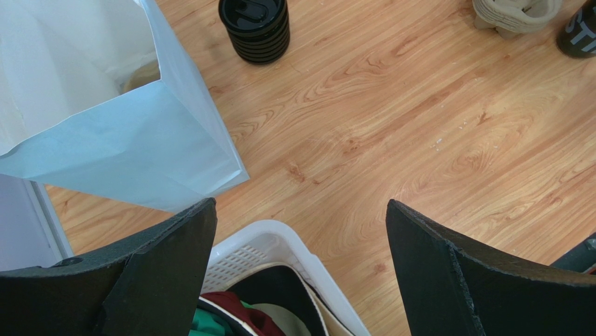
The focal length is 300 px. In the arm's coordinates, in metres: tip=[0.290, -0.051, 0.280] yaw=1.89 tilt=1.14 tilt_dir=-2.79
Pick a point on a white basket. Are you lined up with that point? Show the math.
White basket: pixel (266, 243)
Where the gripper would land, going straight down: (315, 237)
Offset right in the picture ≈ -0.053 m
Offset up in the picture ≈ -0.011 m
Picture right, in the arm's axes = (cos(yaw), sin(yaw)) = (cos(1.89), sin(1.89)) = (-0.314, 0.949)
Picture up, in the arm's axes = (-sin(yaw), cos(yaw)) = (-0.949, -0.314)
Move = offset right × picture right + offset up × picture up = -0.053 × (-0.314, 0.949) + (-0.011) × (-0.949, -0.314) = (0.027, -0.047) m
Goal = tip + move = (0.290, -0.051) + (0.027, -0.047) = (0.317, -0.098) m
Length of the move = √(0.027² + (-0.047)²) = 0.054 m
Lined up (within 0.02 m)? 0.054 ≥ 0.02, so no
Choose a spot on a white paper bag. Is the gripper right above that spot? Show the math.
White paper bag: pixel (133, 147)
Where the gripper would land, going straight down: (315, 237)
Offset right in the picture ≈ -0.126 m
Offset up in the picture ≈ 0.052 m
Picture right, in the arm's axes = (cos(yaw), sin(yaw)) = (cos(1.89), sin(1.89)) = (-0.314, 0.949)
Picture up, in the arm's axes = (-sin(yaw), cos(yaw)) = (-0.949, -0.314)
Move = offset right × picture right + offset up × picture up = -0.126 × (-0.314, 0.949) + 0.052 × (-0.949, -0.314) = (-0.010, -0.136) m
Goal = tip + move = (0.290, -0.051) + (-0.010, -0.136) = (0.280, -0.187) m
Length of the move = √((-0.010)² + (-0.136)²) = 0.136 m
Lined up (within 0.02 m)? 0.136 ≥ 0.02, so no
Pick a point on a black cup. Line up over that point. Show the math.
Black cup: pixel (255, 19)
Where the gripper would land, going straight down: (315, 237)
Offset right in the picture ≈ -0.077 m
Offset up in the picture ≈ 0.277 m
Picture right, in the arm's axes = (cos(yaw), sin(yaw)) = (cos(1.89), sin(1.89)) = (-0.314, 0.949)
Picture up, in the arm's axes = (-sin(yaw), cos(yaw)) = (-0.949, -0.314)
Move = offset right × picture right + offset up × picture up = -0.077 × (-0.314, 0.949) + 0.277 × (-0.949, -0.314) = (-0.239, -0.160) m
Goal = tip + move = (0.290, -0.051) + (-0.239, -0.160) = (0.051, -0.211) m
Length of the move = √((-0.239)² + (-0.160)²) = 0.288 m
Lined up to begin with (within 0.02 m)? 0.288 ≥ 0.02, so no
